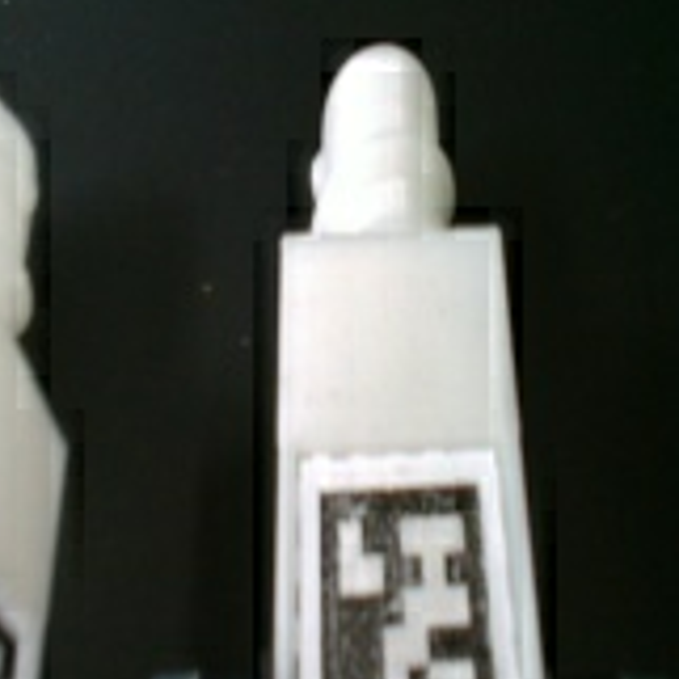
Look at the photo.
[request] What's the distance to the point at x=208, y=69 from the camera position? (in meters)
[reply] About 0.143 meters
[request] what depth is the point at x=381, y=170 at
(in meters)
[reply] About 0.093 meters
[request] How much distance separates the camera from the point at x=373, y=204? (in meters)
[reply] About 0.091 meters
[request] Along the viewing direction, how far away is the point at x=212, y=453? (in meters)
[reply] About 0.116 meters
